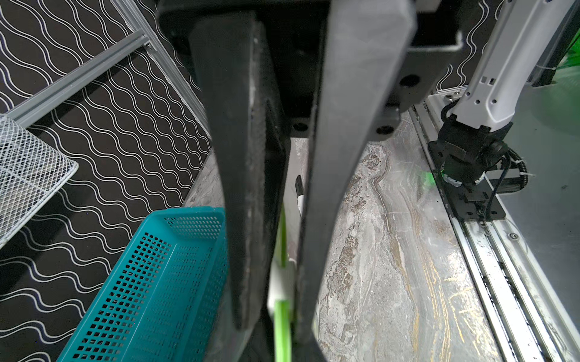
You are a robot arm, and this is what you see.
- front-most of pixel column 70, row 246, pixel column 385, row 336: Pixel column 385, row 336
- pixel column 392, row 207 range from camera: 0.447 m
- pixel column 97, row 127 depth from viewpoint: 0.517 m
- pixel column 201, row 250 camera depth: 0.536 m
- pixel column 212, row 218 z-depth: 0.485 m
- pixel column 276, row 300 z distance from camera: 0.067 m
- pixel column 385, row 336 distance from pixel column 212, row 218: 0.397 m
